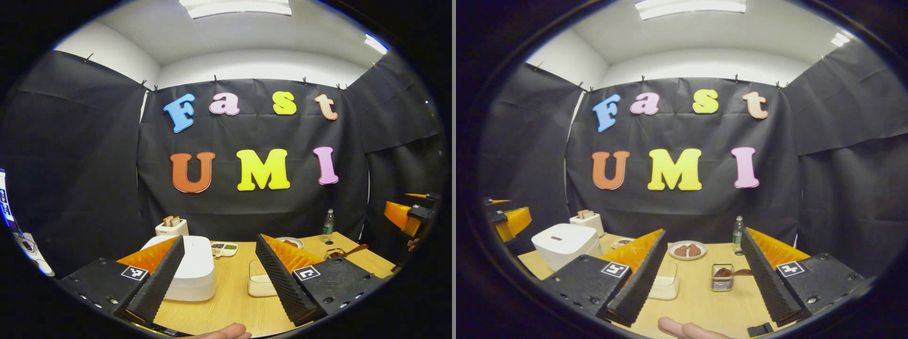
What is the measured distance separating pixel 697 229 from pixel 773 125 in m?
1.043

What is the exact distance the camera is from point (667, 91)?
3.655ft

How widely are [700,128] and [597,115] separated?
929 millimetres

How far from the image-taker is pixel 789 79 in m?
1.055

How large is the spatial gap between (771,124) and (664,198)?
1.007 metres

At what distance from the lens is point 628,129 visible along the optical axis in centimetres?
109.3

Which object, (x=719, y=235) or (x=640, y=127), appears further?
(x=640, y=127)

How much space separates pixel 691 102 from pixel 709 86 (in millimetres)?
257

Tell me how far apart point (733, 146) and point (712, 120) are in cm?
27.4

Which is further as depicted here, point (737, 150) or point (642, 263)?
point (737, 150)

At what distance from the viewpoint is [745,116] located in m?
1.027

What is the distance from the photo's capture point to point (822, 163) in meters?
0.660

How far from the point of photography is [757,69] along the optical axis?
1.123 meters

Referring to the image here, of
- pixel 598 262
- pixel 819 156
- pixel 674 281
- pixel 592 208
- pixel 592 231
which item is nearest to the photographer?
pixel 598 262

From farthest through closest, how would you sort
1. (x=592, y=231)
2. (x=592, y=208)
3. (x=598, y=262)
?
(x=592, y=208)
(x=592, y=231)
(x=598, y=262)

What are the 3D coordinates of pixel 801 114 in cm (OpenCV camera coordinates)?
(90.5, -50.8, 82.7)

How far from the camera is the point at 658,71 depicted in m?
1.184

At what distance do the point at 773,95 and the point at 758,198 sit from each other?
1.032 metres

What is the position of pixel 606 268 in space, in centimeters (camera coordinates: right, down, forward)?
(-5.3, 7.1, 6.8)

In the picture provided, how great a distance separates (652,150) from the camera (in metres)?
1.057

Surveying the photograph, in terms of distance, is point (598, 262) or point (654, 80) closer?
point (598, 262)

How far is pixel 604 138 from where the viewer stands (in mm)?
1090

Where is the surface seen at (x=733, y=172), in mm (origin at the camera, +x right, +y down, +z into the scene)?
(348, 23, 993)
